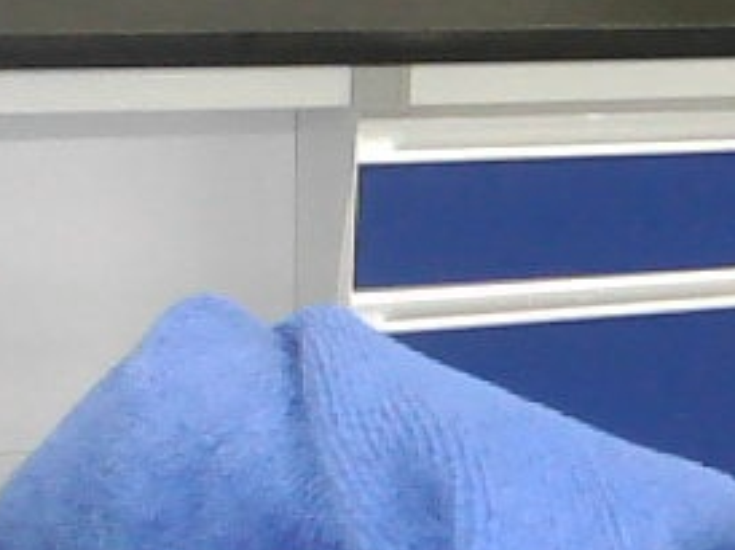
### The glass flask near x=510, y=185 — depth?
This photo doesn't show any glass flask.

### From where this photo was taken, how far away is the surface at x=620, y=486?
4.4 inches.

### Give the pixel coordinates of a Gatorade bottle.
I don't see any Gatorade bottle in this image.

